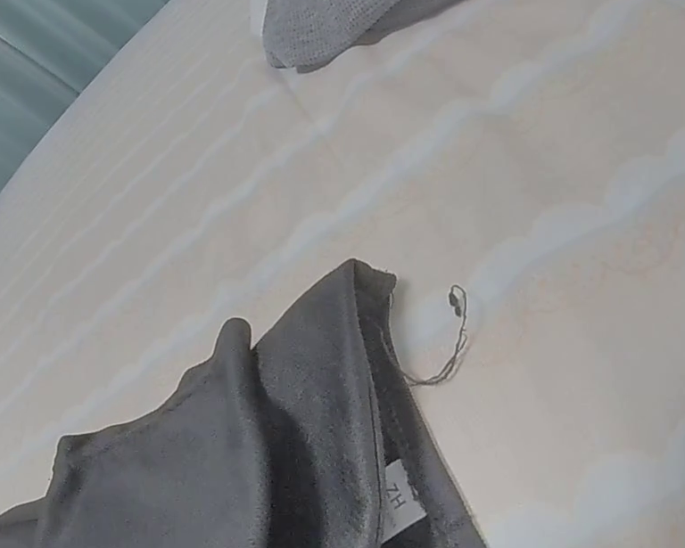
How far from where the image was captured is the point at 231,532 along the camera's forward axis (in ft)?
0.391

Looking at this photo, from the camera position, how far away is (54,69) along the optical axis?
4.171 ft

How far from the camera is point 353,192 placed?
0.728 feet

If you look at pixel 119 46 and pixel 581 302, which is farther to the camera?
pixel 119 46

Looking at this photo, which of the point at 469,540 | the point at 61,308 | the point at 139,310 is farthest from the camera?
the point at 61,308

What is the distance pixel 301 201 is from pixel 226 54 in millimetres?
296

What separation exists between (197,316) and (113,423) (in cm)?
7.9

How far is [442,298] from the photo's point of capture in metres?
0.164

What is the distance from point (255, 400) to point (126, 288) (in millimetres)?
200

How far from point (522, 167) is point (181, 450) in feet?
0.550

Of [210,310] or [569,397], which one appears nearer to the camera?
[569,397]

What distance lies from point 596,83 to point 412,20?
0.134 meters

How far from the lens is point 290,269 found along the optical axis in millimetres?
215

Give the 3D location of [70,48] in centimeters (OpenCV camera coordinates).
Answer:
(-78.1, -74.3, 124.8)

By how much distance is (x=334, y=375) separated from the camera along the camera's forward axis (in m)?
0.138

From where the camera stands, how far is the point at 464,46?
9.42 inches

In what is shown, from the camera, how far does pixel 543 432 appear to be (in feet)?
0.399

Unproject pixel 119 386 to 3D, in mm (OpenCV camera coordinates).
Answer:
(-128, 62, 242)

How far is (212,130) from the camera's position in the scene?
1.179 ft

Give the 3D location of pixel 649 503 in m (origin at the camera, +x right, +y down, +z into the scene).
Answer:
(0.079, 0.050, 0.098)

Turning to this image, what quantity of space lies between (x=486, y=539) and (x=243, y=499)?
0.071 m

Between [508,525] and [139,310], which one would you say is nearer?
[508,525]

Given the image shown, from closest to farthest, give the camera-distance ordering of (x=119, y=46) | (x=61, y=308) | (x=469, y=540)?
(x=469, y=540) < (x=61, y=308) < (x=119, y=46)
